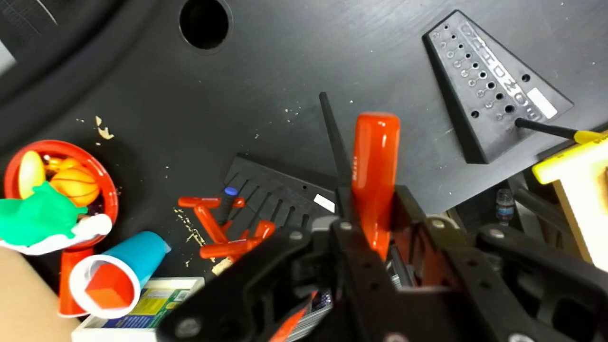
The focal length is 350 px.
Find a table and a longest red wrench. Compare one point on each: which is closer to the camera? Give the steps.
Table: at (266, 85), depth ≈ 52.2 cm
Longest red wrench: at (376, 152), depth ≈ 15.8 cm
Comparison: 15.8 < 52.2
Answer: longest red wrench
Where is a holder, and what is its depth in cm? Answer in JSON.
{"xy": [285, 187], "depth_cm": 54.1}
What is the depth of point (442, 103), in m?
0.51
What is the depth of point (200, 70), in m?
0.52
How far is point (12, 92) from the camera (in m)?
0.55
